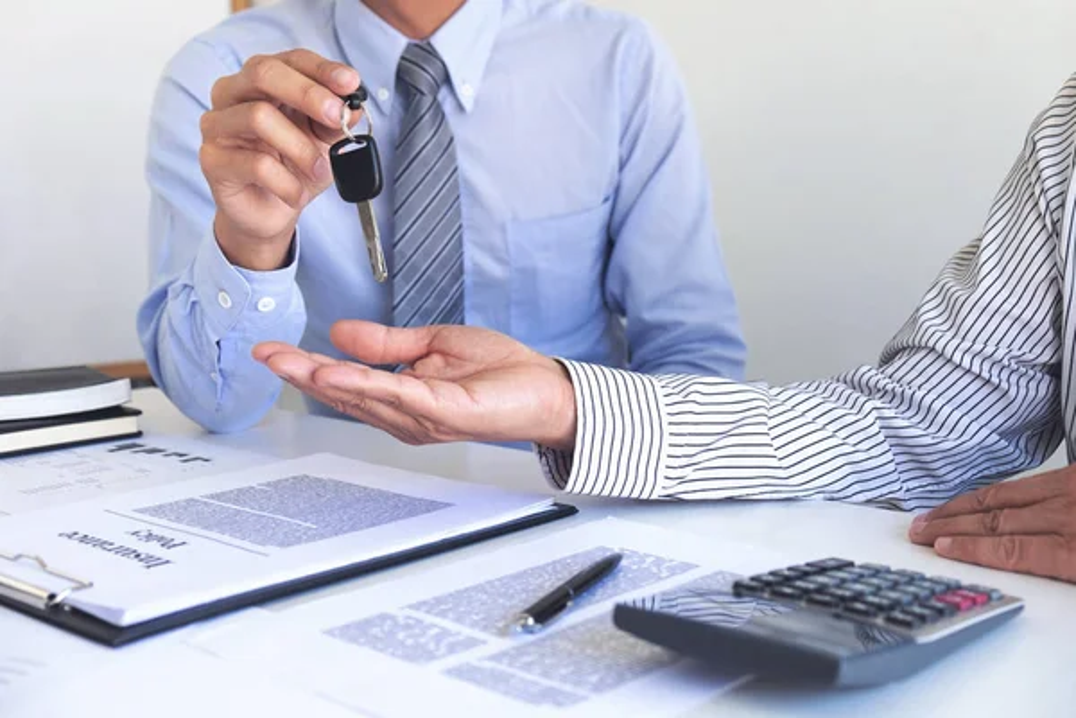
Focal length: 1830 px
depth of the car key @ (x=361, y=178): 112.1 cm.
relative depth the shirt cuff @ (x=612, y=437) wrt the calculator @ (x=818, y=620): 26.2 cm.
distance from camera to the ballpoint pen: 91.3 cm.
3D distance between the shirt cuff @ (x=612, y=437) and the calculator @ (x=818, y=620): 28.5 cm.
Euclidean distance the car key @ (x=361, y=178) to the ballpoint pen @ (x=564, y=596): 33.3 cm.
